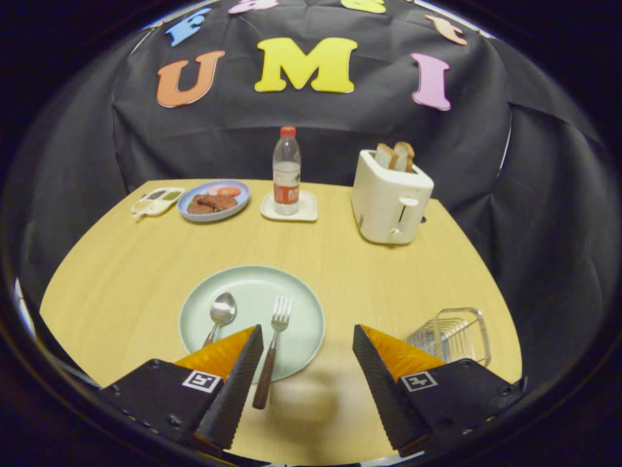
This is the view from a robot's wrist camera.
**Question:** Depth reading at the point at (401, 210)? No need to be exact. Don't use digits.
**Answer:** Thirty-six centimetres

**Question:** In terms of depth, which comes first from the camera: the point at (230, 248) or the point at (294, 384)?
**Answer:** The point at (294, 384)

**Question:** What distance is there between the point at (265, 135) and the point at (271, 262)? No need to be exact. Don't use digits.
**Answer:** Fifty-four centimetres

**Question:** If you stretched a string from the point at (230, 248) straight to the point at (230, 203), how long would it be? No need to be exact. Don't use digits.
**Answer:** Sixteen centimetres

